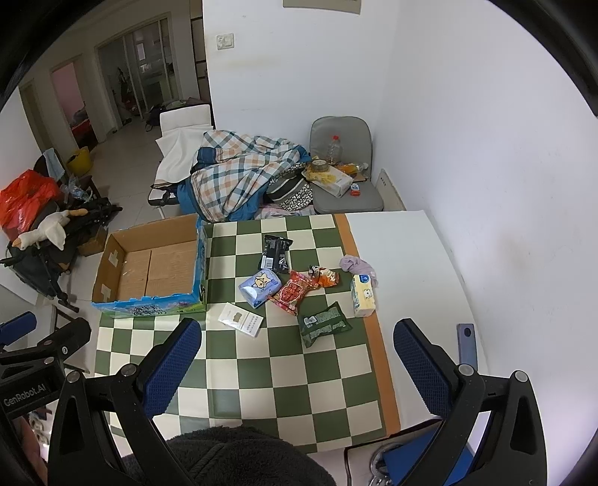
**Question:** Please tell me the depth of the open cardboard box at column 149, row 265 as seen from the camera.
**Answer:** Approximately 63.2 cm

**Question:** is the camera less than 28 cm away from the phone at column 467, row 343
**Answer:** No

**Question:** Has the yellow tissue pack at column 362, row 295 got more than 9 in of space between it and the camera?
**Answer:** Yes

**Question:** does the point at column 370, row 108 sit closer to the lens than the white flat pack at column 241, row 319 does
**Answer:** No

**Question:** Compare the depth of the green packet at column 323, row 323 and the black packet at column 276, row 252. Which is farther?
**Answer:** The black packet

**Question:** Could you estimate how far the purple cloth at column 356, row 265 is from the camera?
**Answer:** Approximately 65.0 cm

